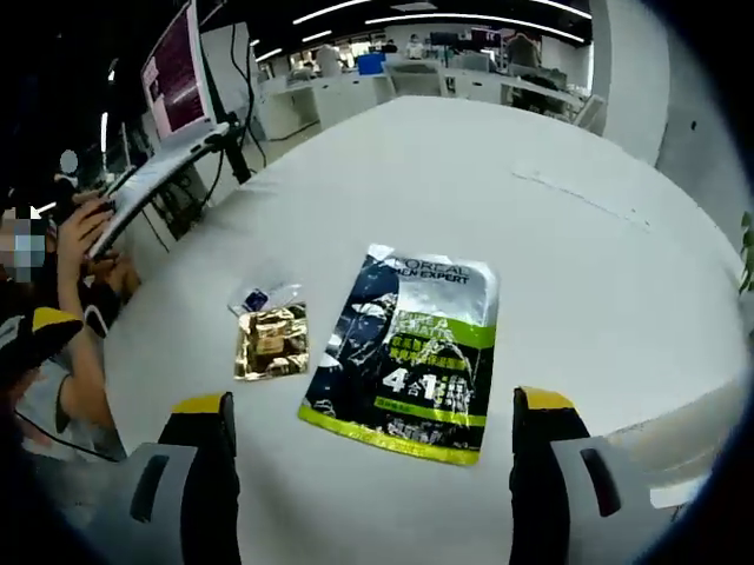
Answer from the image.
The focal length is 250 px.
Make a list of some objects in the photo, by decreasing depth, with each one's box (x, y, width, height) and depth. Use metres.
- office chair: [383, 60, 65, 37], 1.275 m
- clear plastic packet: [227, 273, 76, 44], 0.223 m
- gold foil packet: [234, 303, 75, 78], 0.186 m

